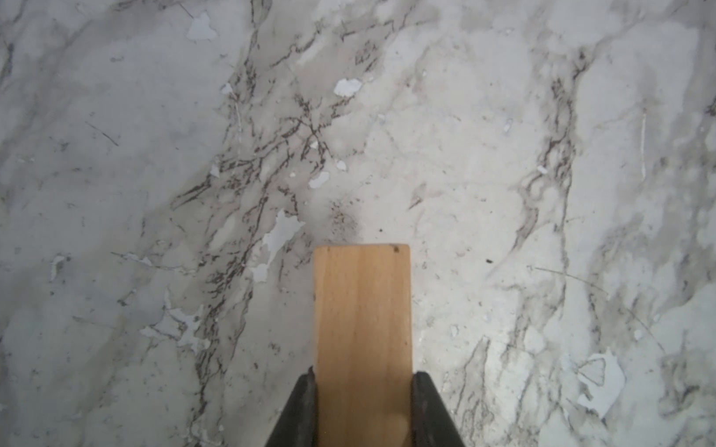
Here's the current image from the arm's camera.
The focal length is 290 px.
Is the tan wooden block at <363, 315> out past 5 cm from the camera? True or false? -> True.
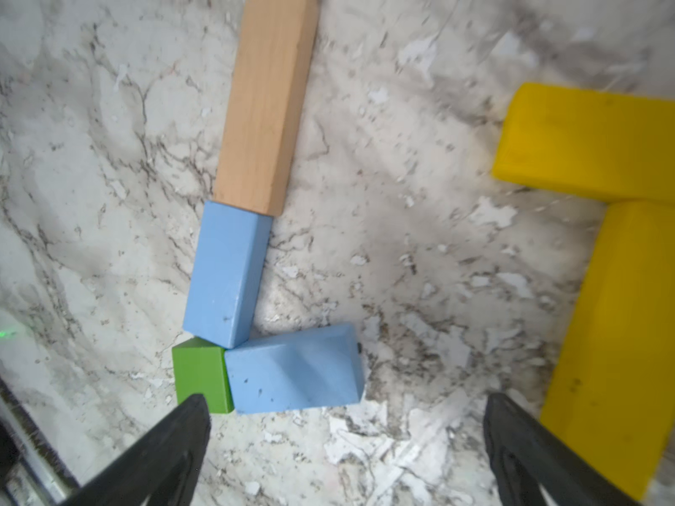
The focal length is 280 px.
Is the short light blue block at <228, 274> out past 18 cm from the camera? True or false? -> False.
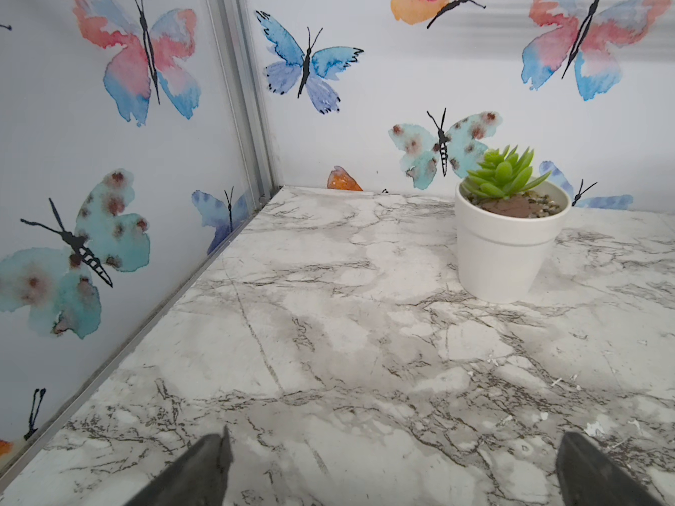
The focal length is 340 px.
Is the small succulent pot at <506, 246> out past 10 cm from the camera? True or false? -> True.
